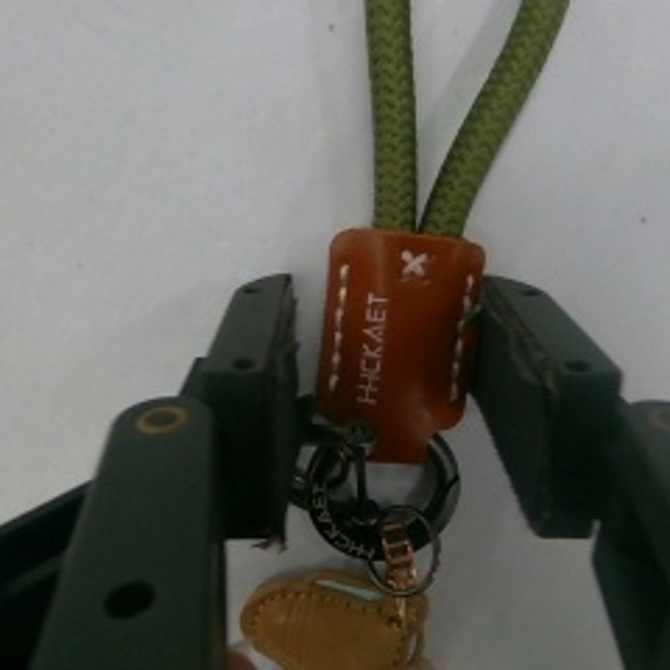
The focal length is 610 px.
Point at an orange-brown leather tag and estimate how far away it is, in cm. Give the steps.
Position in the image: (403, 277)
Edge pixels: (385, 462), (409, 234)
Span in the image = √((409 - 385)² + (462 - 234)²) = 229 px
Physical span ≈ 3.5 cm
Depth = focal length × physical span / span in the image = 610 × 3.5 / 229 = 9.3 cm
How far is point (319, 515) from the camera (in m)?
0.097
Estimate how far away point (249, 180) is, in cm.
10.5
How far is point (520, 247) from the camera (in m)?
0.108
